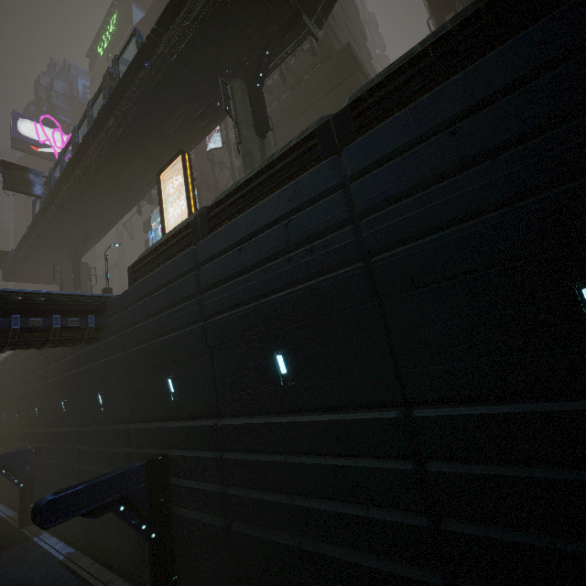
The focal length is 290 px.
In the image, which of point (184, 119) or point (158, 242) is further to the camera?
point (184, 119)

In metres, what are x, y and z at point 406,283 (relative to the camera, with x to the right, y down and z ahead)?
(2.28, -0.19, 5.85)

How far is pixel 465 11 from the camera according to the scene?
6254 millimetres

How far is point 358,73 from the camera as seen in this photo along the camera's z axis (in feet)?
62.6

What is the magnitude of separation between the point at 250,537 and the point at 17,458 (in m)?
21.9

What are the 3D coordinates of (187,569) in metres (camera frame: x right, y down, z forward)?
(-3.54, 9.24, 9.80)

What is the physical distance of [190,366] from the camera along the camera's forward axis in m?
10.4

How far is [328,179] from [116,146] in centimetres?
1899

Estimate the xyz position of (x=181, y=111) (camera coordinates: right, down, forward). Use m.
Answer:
(-6.80, -11.12, 17.92)

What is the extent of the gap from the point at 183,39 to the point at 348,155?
1356 centimetres

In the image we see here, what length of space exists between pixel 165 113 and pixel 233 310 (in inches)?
617

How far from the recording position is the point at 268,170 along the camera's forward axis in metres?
9.26

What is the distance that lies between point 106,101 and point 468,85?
2003cm

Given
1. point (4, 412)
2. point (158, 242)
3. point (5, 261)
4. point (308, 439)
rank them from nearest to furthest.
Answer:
point (308, 439) → point (158, 242) → point (4, 412) → point (5, 261)

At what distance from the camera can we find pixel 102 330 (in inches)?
576

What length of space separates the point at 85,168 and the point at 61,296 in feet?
41.6

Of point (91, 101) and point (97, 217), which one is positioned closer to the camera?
point (91, 101)

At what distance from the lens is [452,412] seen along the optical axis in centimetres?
523

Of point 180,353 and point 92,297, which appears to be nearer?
point 180,353

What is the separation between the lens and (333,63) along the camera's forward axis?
66.6ft

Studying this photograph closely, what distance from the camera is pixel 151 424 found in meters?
11.6

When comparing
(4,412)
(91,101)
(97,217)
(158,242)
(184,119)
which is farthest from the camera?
(4,412)

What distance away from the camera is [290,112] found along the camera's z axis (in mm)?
23172
